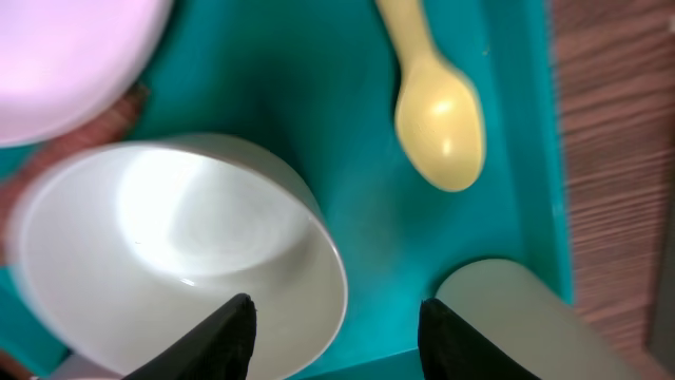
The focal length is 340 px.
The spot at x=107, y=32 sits 12.3 cm from the camera.
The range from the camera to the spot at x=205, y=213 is 15.5 cm.
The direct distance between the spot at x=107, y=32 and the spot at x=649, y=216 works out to 25.7 cm.
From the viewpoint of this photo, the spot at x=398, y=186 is 16.0 cm away.
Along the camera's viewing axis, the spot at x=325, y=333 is 14.5 cm out.
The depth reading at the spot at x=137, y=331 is 15.2 cm.
